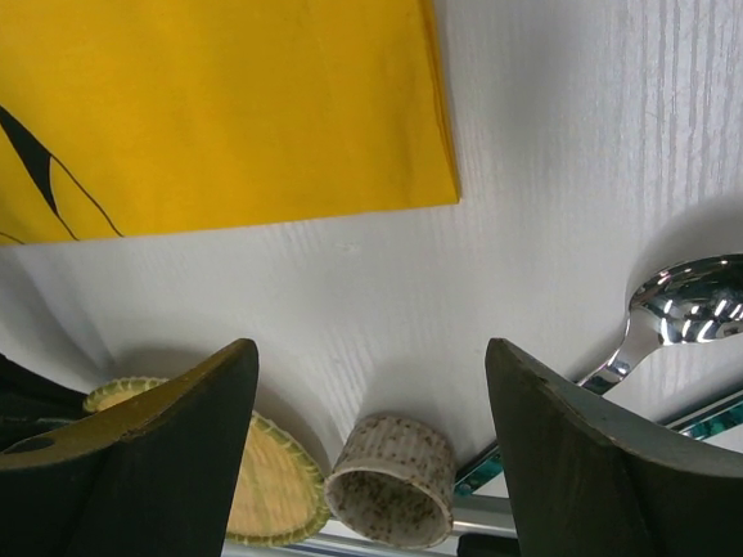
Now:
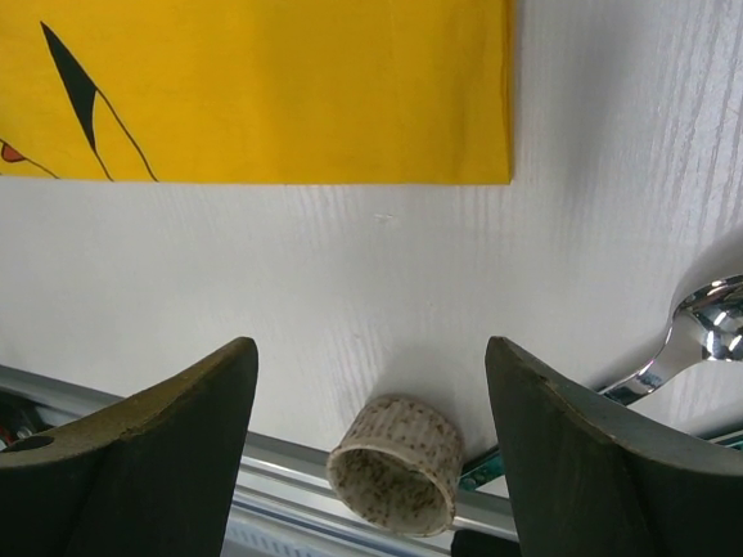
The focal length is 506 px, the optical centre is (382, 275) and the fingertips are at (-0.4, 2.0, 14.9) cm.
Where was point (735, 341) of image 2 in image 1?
[686, 325]
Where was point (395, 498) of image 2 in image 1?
[395, 513]
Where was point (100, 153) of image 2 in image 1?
[62, 216]
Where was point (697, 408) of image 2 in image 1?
[666, 389]
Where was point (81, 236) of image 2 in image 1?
[53, 297]
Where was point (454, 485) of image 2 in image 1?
[449, 493]
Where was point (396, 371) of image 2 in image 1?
[379, 390]
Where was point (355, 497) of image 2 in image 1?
[356, 517]
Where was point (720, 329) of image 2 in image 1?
[670, 316]
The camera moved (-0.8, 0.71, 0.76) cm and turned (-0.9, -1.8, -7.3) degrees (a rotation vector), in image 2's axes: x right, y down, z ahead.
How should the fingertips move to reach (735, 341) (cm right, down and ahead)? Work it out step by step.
Match in image 1: (686, 325)
Lens distortion: small
With the camera's turn undone = (686, 325) rotated by (0.9, 1.8, 7.3) degrees = (699, 358)
Parallax in x = 699 - 735 = -36 px
Pixels from centre = 699 - 382 = 317 px
Depth = (focal length * move right - pixels from centre * move ahead) / parallax = (506 * (-0.8) - 317 * 0.76) / (-36) = (-404.8 - 240.92) / (-36) = -645.72 / (-36) = 17.9 cm
Right of the camera: about 12.7 cm
Down from the camera: about 2.4 cm
Offset = (right, down, depth) - fingertips = (12.7, 2.4, 17.9) - (-0.4, 2.0, 14.9) = (13.1, 0.4, 3.0) cm
If I closed now, would that point be between the fingertips? no
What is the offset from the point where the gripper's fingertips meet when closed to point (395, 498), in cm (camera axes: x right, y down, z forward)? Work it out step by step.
Match in image 1: (395, 513)
Lens distortion: small
With the camera's turn undone = (395, 513) rotated by (0.9, 1.8, 7.3) degrees = (381, 504)
Parallax in x = 381 - 395 = -14 px
Pixels from centre = 381 - 382 = -1 px
Depth = (focal length * move right - pixels from centre * move ahead) / parallax = (506 * (-0.8) - (-1) * 0.76) / (-14) = (-404.8 - (-0.76)) / (-14) = -404.04 / (-14) = 28.9 cm
Right of the camera = (x - centre x) * depth / focal length = (395 - 382) * 28.9 / 506 = 0.7 cm
Down from the camera = (y - centre y) * depth / focal length = (498 - 275) * 28.9 / 506 = 12.7 cm
Offset = (right, down, depth) - fingertips = (0.7, 12.7, 28.9) - (-0.4, 2.0, 14.9) = (1.1, 10.7, 14.0) cm
If I closed now, would that point be between the fingertips? no
